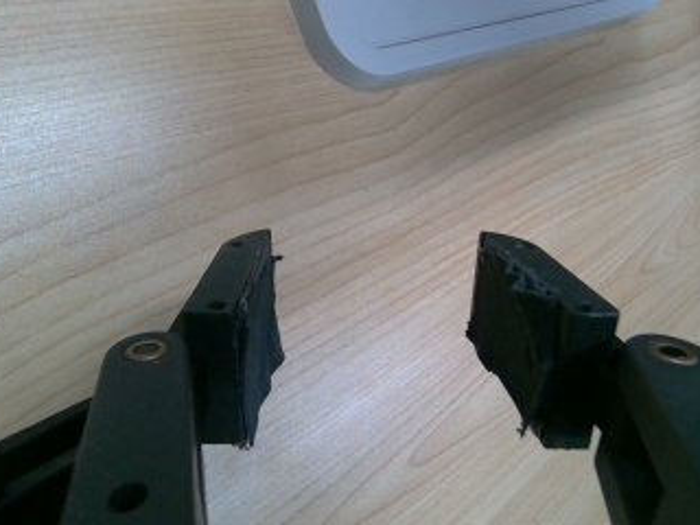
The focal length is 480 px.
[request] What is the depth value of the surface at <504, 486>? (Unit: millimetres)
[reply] 205 millimetres or so.
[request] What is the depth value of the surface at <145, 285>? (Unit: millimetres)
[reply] 127 millimetres or so.
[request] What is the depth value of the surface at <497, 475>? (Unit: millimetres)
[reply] 203 millimetres or so.
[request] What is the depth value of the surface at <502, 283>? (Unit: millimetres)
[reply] 93 millimetres or so.
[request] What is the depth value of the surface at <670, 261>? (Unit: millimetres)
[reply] 296 millimetres or so.
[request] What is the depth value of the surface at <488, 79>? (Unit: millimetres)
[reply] 208 millimetres or so.
